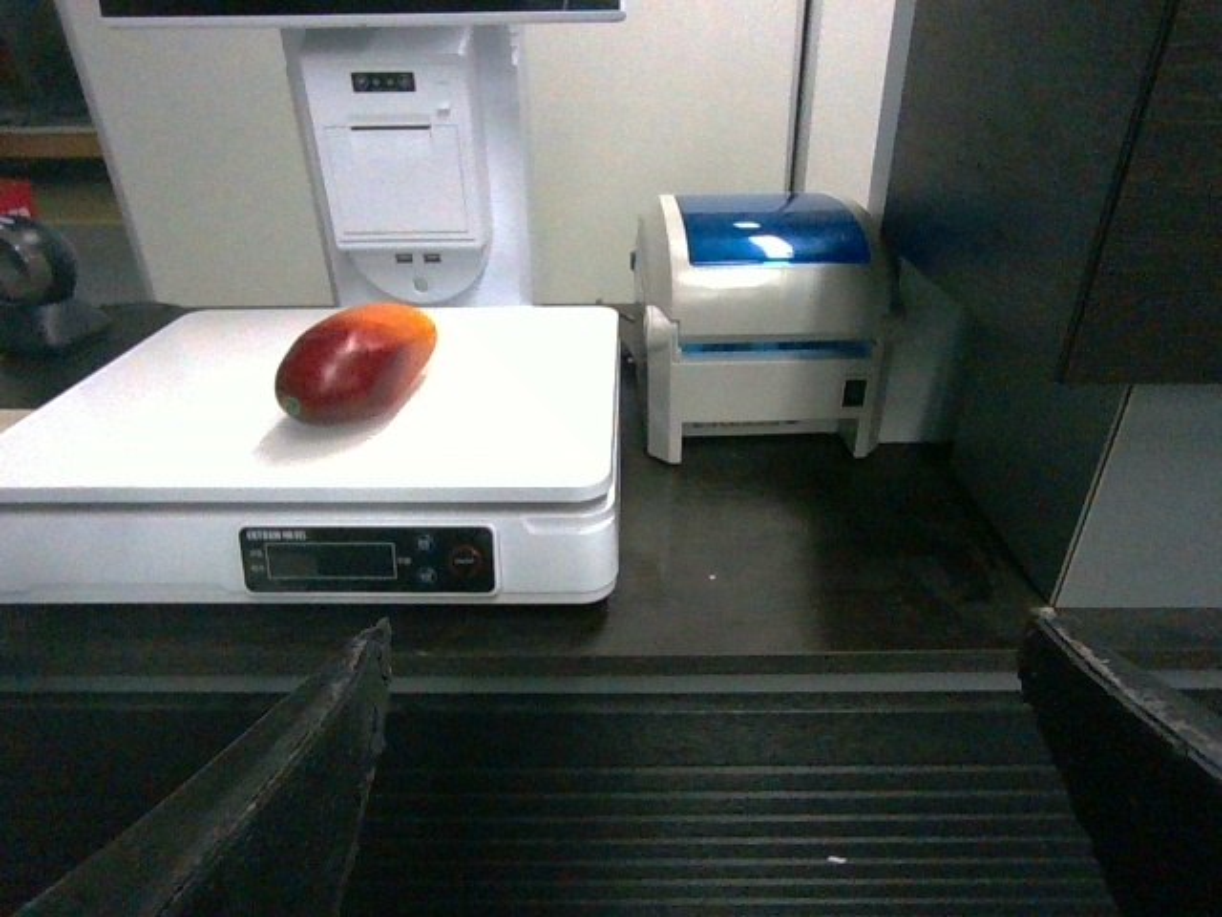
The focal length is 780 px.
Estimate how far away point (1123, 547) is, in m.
0.41
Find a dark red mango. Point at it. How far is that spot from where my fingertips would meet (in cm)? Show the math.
Where the fingertips would meet: pixel (697, 649), depth ≈ 10.1 cm
Dark red mango: pixel (354, 363), depth ≈ 40.8 cm
Forward = object depth - fingertip depth = 40.8 - 10.1 = 30.7 cm
Right of the fingertips ≈ -15.4 cm
Down from the fingertips ≈ -8.2 cm
Distance = √(forward² + right² + down²) = √(30.7² + (-15.4)² + (-8.2)²) = 35.3 cm
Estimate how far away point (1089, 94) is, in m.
0.28
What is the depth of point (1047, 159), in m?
0.31
